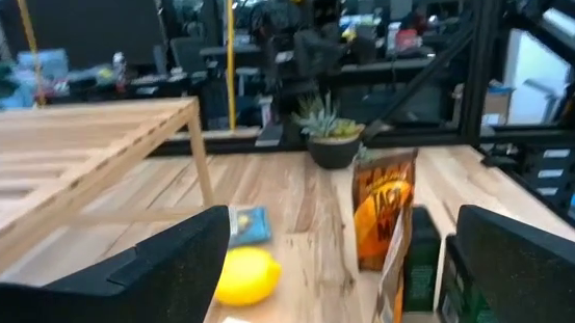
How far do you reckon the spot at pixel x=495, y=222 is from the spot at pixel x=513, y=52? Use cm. 318.6
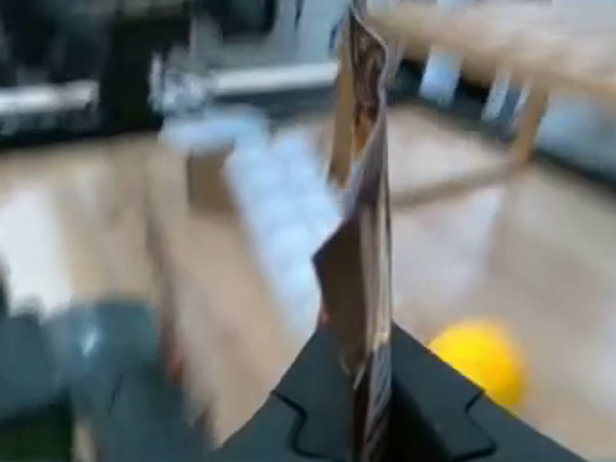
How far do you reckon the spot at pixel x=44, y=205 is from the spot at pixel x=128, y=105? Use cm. 17.5
